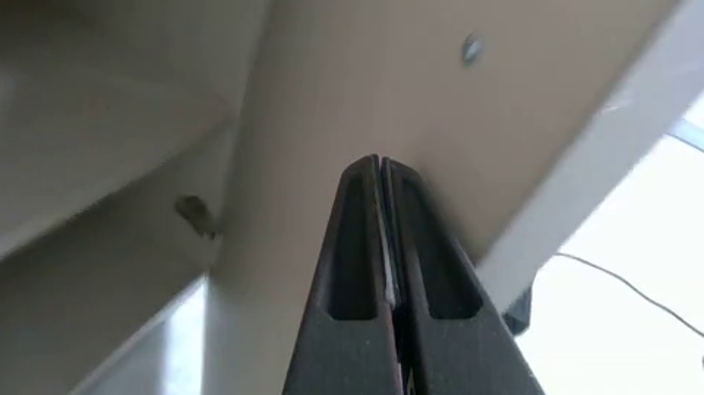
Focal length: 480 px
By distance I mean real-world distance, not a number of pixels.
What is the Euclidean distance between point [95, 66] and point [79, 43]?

46 millimetres

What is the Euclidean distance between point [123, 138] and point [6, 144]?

84 millimetres

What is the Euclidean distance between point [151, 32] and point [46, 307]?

336 millimetres

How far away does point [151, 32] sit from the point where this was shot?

483 millimetres

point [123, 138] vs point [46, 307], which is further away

point [46, 307]

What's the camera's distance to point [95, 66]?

465 millimetres

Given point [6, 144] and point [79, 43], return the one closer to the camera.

point [6, 144]

